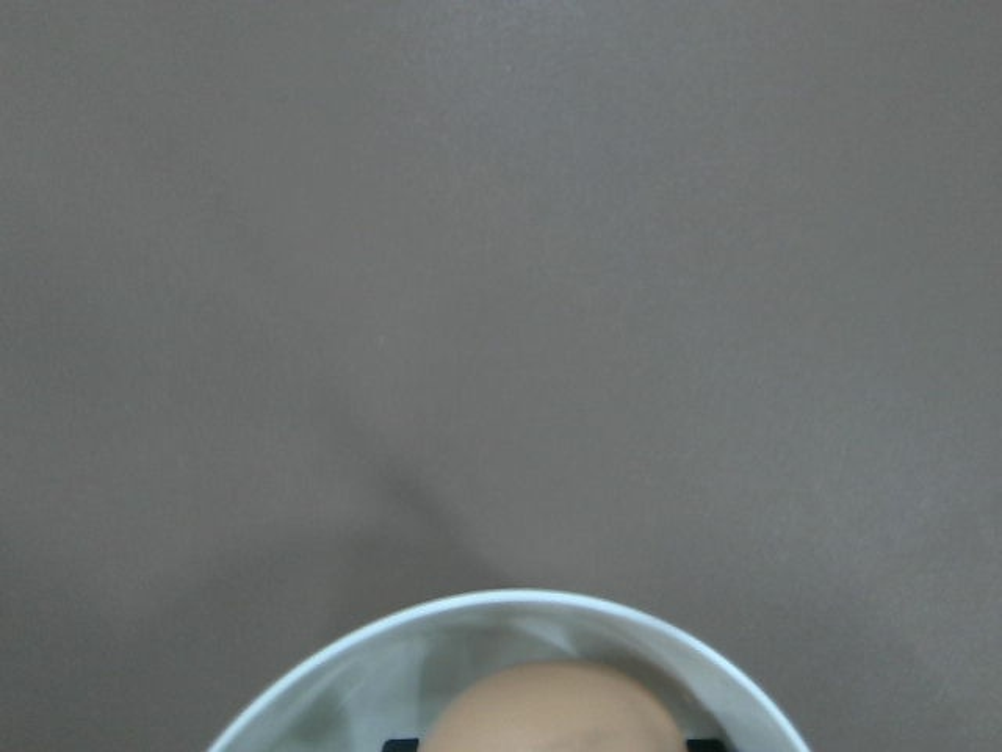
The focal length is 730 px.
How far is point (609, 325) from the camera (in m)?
0.18
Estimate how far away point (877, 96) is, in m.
0.19
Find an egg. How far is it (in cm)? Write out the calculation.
Location: (558, 705)
Edge pixels: (448, 706), (661, 706)
Apparent size = 661 - 448 = 213 px
Actual size: about 4.4 cm
Distance from the camera = focal length * actual size / apparent size = 730 * 4.4 / 213 = 15.1 cm
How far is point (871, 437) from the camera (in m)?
0.18
